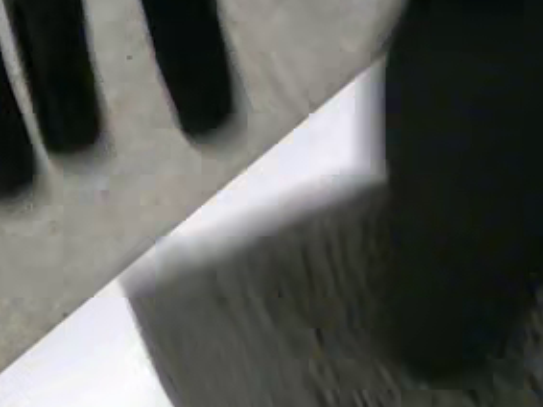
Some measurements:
**Question:** is the spot at pixel x=93, y=338 nearer to camera compared to the spot at pixel x=156, y=225
(A) Yes (B) No
**Answer:** A

**Question:** is the spot at pixel x=321, y=39 nearer to camera compared to the spot at pixel x=39, y=346
(A) No (B) Yes
**Answer:** A

**Question:** Camera distance of the spot at pixel x=246, y=194?
(A) 20 inches (B) 2 inches (C) 4 inches (D) 9 inches
**Answer:** A

**Question:** Taking 30 inches as the threshold, is the spot at pixel x=98, y=47 beyond it from the camera?
(A) Yes (B) No
**Answer:** B

**Question:** Tell me the distance between the spot at pixel x=156, y=225 and the spot at pixel x=246, y=194.
(A) 2 inches (B) 5 inches (C) 3 inches (D) 8 inches
**Answer:** C

**Question:** Measure the spot at pixel x=39, y=346 to the spot at pixel x=321, y=39, straight line.
(A) 12 inches (B) 34 inches (C) 20 inches (D) 7 inches
**Answer:** A

